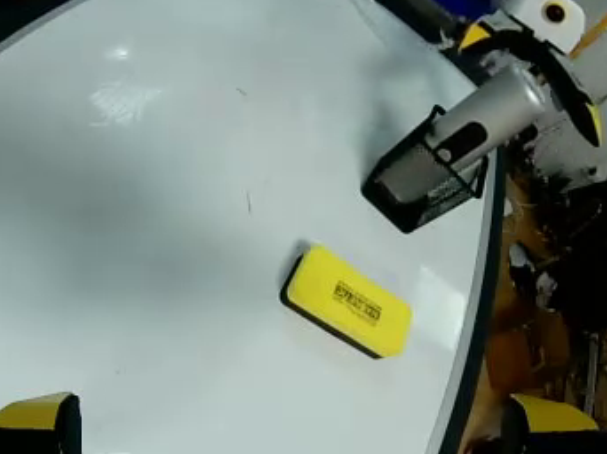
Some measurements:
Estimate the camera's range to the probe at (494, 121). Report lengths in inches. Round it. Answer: 10 inches.
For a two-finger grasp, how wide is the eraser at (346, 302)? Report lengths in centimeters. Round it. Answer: 5 centimeters.
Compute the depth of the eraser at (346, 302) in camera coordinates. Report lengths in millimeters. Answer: 288 millimeters.
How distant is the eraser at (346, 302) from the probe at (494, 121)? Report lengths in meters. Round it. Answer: 0.19 meters.
